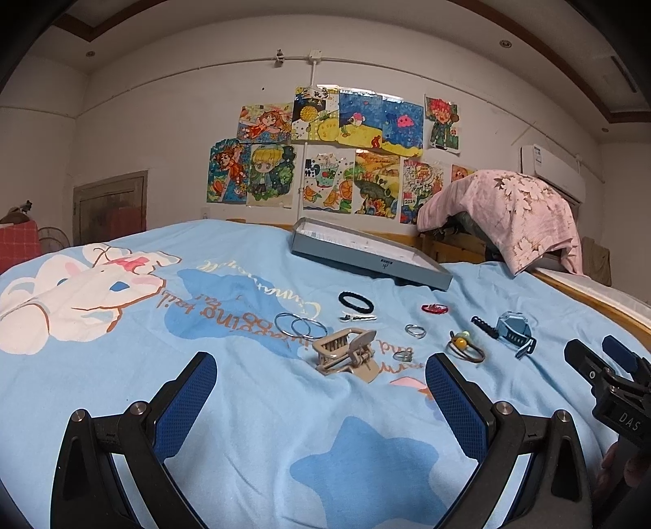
**distance pixel column 518, row 191 and pixel column 519, row 387
(in centimeters)**
about 71.1 cm

**Pixel column 519, row 387: less than 10 cm from camera? Write 1 for yes and 0 for no.**
0

**Pixel column 255, row 451 and pixel column 240, row 185: which of them is farther from the lens?**
pixel column 240, row 185

**Estimate the real-world distance between pixel column 255, row 451 and pixel column 424, row 477. (in centimeters)**
about 10.4 cm

**Pixel column 389, row 485 to pixel column 393, row 401, how far (centimeters)?**
about 8.0 cm

**Pixel column 389, row 485 is how far from the camera (centimeters)?**
about 10.6 cm

**Tell me the distance from the camera to pixel column 518, row 191. (in centimeters)**
about 58.5 cm

**camera to pixel column 424, row 477 distance pls
(in centimeters)**
about 10.8 cm

